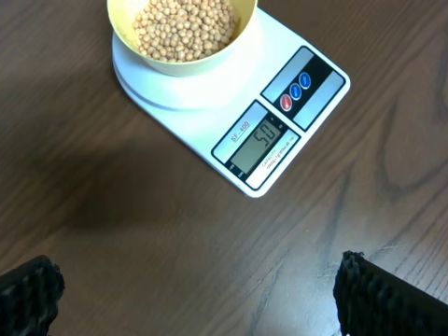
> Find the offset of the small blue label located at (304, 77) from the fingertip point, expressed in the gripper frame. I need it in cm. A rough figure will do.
right by 10 centimetres; up by 2 centimetres; forward by 22 centimetres
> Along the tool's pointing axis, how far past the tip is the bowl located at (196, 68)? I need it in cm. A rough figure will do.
18 centimetres
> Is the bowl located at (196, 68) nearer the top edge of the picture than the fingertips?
yes
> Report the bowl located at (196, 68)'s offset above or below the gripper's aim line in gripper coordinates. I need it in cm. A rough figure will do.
up by 4 centimetres
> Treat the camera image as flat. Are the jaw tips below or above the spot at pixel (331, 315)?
above
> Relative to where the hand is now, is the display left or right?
right
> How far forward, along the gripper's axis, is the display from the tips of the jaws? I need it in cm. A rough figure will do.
19 centimetres
